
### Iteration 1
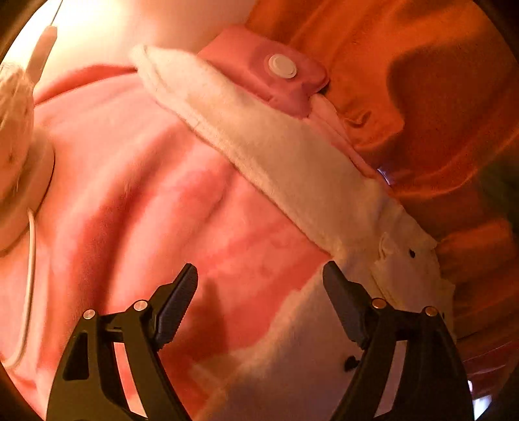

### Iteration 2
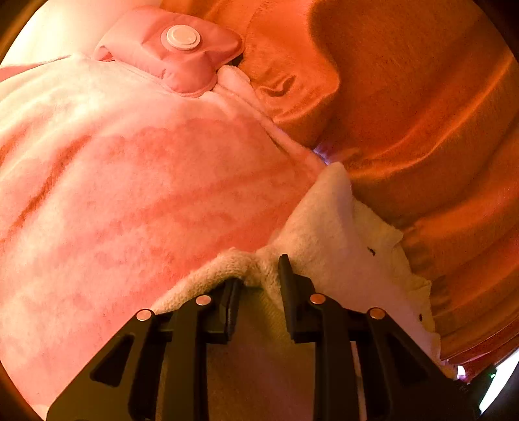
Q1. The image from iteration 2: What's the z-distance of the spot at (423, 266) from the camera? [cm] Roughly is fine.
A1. 28 cm

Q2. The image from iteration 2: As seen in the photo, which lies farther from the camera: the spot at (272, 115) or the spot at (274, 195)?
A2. the spot at (272, 115)

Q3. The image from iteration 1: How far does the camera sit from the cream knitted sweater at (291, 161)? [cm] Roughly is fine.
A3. 22 cm

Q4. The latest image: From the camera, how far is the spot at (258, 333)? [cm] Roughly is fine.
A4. 9 cm

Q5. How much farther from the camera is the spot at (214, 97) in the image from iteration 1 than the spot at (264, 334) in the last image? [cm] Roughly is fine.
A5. 13 cm

